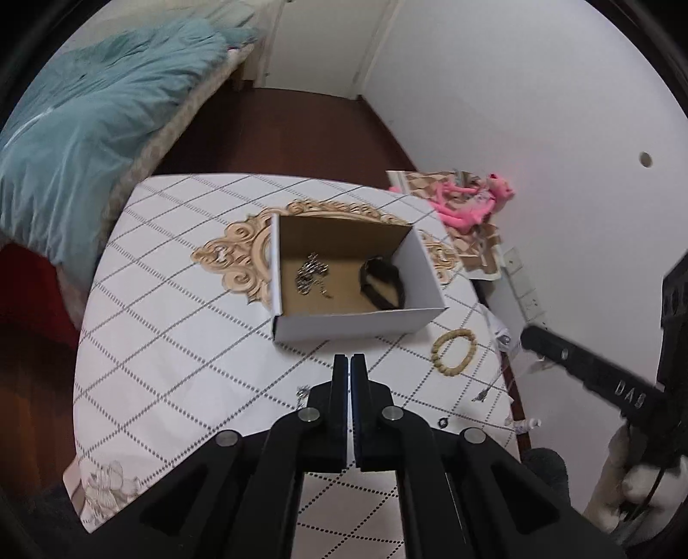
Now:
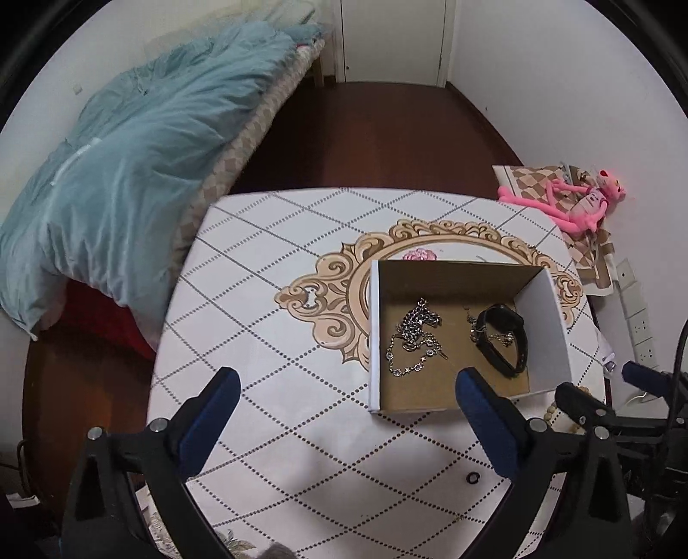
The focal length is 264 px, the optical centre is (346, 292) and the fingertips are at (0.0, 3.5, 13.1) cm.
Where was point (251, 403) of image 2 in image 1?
[171, 342]
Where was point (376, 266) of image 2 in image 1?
[276, 222]
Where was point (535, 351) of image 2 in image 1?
[411, 295]
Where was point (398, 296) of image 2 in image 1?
[293, 251]
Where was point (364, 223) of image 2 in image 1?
[266, 201]
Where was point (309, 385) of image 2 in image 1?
[220, 323]
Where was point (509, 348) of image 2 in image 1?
[389, 291]
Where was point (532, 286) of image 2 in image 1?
[405, 244]
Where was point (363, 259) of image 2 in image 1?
[264, 226]
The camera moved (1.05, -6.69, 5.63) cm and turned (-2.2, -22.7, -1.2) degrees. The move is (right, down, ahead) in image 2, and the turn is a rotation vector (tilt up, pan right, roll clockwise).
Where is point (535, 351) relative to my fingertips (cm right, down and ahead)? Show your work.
In image 1: (411, 295)
Lens distortion: too large to triangulate
Depth by eye ≈ 21.4 cm
Right of the camera ≈ 19.2 cm
Down from the camera ≈ 6.0 cm
From the fingertips = (right, down, depth) - fingertips = (19.2, 6.0, 21.4) - (0.0, 3.5, 13.1) = (19.2, 2.5, 8.3) cm
Between the fingers? no
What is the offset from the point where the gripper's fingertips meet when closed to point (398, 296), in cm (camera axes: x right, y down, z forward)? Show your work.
In image 1: (293, 251)
Lens distortion: small
Without the rotation = (293, 251) rotated by (2.2, 22.7, 1.2) degrees = (400, 240)
Parallax in y = 240 - 296 = -56 px
Pixels from centre = 240 - 292 = -52 px
Depth = (focal length · move down - pixels from centre · move ahead) / parallax = (264 · (-6.69) - (-52) · 5.63) / (-56) = (-1766.16 - (-292.76)) / (-56) = -1473.4 / (-56) = 26.3 cm
Right of the camera = (x - centre x) · depth / focal length = (398 - 346) · 26.3 / 264 = 5.2 cm
Down from the camera = (y - centre y) · depth / focal length = (296 - 292) · 26.3 / 264 = 0.4 cm
From the fingertips = (right, down, depth) - fingertips = (5.2, 0.4, 26.3) - (0.0, 3.5, 13.1) = (5.2, -3.1, 13.2) cm
Between the fingers? no
